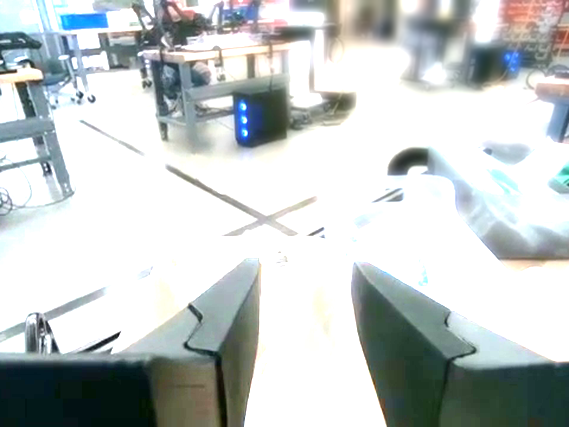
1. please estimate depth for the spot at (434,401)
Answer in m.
It's 0.06 meters away.
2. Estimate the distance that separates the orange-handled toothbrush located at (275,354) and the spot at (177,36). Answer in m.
4.00 meters
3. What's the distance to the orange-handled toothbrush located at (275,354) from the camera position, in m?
Somewhere near 0.25 meters.
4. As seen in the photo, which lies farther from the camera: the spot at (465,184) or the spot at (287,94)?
The spot at (287,94), I'd say.
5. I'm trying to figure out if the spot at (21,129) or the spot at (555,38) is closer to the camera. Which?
the spot at (21,129)
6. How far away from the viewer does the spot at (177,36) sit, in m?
I'd estimate 3.66 meters.
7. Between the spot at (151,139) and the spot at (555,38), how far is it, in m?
I get 5.56 meters.
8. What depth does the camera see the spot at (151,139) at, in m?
Depth: 3.97 meters.
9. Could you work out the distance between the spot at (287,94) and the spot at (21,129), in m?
The distance is about 2.24 meters.
